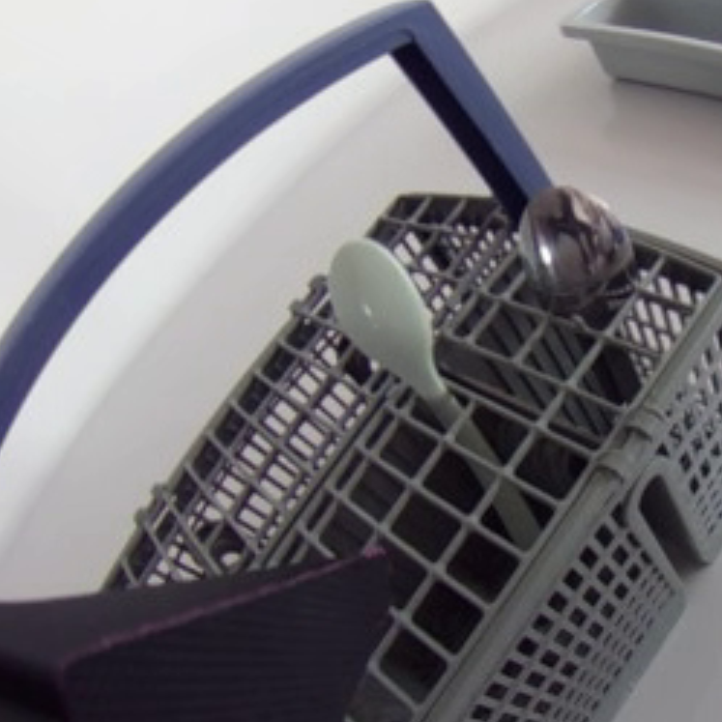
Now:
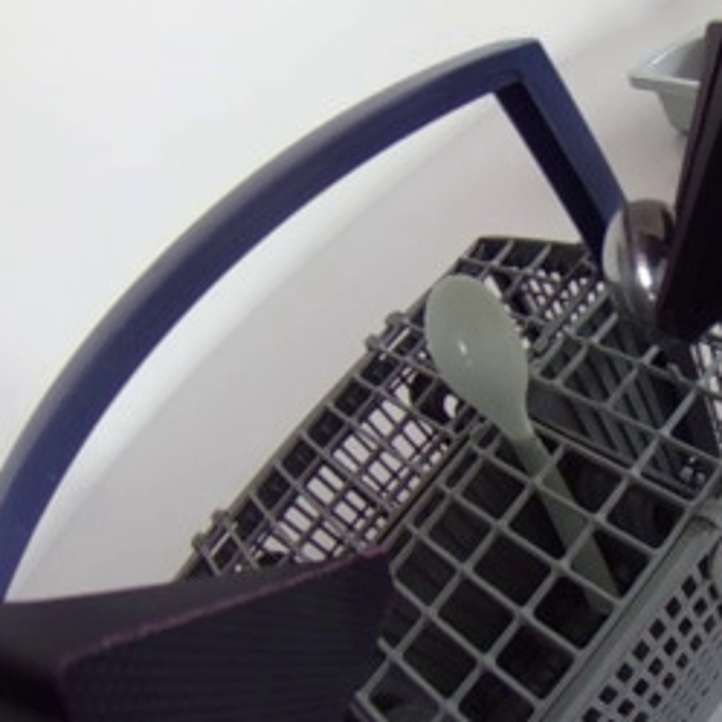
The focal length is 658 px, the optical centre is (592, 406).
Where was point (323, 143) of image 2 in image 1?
[214, 117]
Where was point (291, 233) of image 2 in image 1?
[226, 199]
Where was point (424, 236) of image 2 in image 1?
[357, 194]
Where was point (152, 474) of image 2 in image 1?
[101, 452]
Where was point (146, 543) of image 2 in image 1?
[99, 522]
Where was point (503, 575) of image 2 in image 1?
[417, 532]
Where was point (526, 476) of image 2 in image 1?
[439, 434]
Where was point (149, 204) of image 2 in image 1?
[84, 181]
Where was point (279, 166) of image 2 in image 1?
[173, 144]
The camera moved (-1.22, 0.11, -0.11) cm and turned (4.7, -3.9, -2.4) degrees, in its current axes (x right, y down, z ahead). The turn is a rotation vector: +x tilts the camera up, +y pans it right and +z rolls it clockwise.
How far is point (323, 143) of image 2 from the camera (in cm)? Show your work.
Same point in image 1: (214, 117)
Lens distortion: too large to triangulate
Estimated depth ≈ 12.2 cm
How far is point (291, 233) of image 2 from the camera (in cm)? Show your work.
Same point in image 1: (226, 199)
Lens distortion: too large to triangulate
Estimated depth ≈ 57.2 cm
